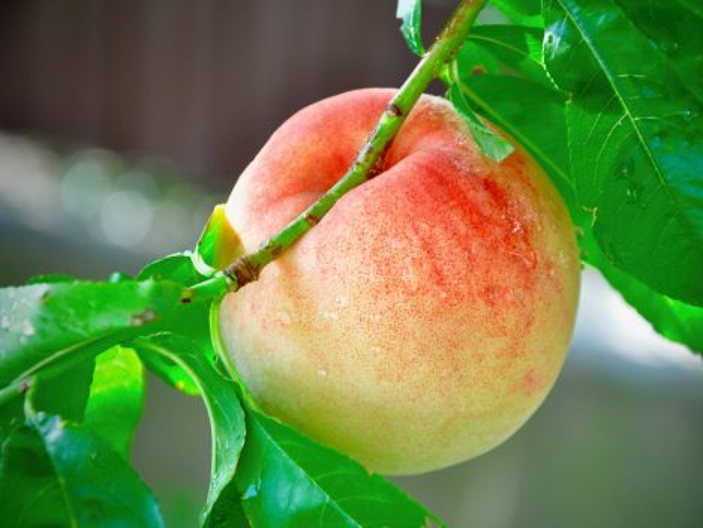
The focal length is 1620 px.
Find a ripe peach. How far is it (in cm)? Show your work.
Location: (400, 287)
Endpoints: (323, 101), (472, 455)
Size in the image = √((472 - 323)² + (455 - 101)²) = 384 px
Actual size ≈ 6.9 cm
Distance = focal length · actual size / size in the image = 1620 · 6.9 / 384 = 29.1 cm
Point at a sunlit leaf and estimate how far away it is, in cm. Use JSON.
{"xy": [661, 311], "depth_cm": 33.2}
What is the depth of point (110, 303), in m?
0.265
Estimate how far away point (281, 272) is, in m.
0.290
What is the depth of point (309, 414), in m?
0.293
